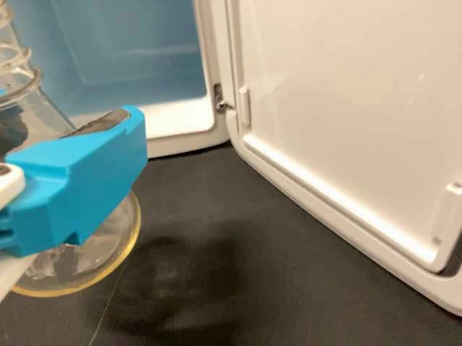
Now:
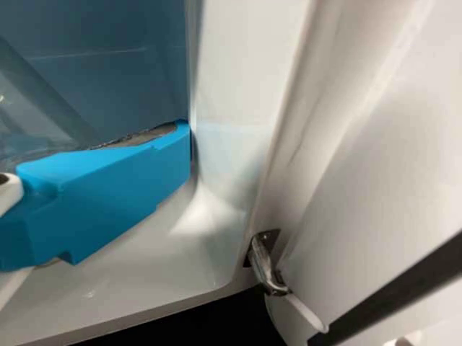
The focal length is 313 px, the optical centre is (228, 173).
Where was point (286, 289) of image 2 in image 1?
[224, 103]
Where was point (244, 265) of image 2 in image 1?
[214, 110]
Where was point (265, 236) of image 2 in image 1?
[215, 87]
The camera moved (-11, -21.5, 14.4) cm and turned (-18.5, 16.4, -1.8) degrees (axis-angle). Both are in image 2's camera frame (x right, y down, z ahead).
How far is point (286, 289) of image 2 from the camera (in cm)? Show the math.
Match in image 1: (224, 103)
Lens distortion: small
Corrected for the turn = (224, 103) rotated by (18.5, -16.4, 1.8) degrees = (128, -25)
Disparity in y = -25 - 289 = -314 px
Pixels from centre = -25 - 173 = -198 px
Depth = (focal length * move down - pixels from centre * move ahead) / disparity = (313 * (-21.5) - (-198) * 14.4) / (-314) = (-6729.5 - (-2851.2)) / (-314) = -3878.3 / (-314) = 12.4 cm
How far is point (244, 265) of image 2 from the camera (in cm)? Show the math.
Match in image 1: (214, 110)
Lens distortion: small
Corrected for the turn = (214, 110) rotated by (18.5, -16.4, 1.8) degrees = (115, -18)
Disparity in y = -18 - 265 = -283 px
Pixels from centre = -18 - 173 = -191 px
Depth = (focal length * move down - pixels from centre * move ahead) / disparity = (313 * (-21.5) - (-191) * 14.4) / (-283) = (-6729.5 - (-2750.4)) / (-283) = -3979.1 / (-283) = 14.1 cm
